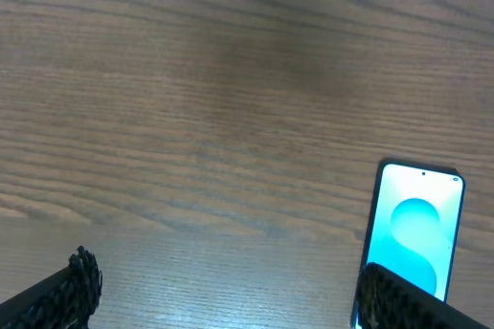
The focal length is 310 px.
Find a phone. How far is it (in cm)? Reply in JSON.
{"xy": [418, 194], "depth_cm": 27.5}
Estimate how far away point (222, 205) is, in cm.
28.4
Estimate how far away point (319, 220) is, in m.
0.282
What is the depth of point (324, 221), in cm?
28.2
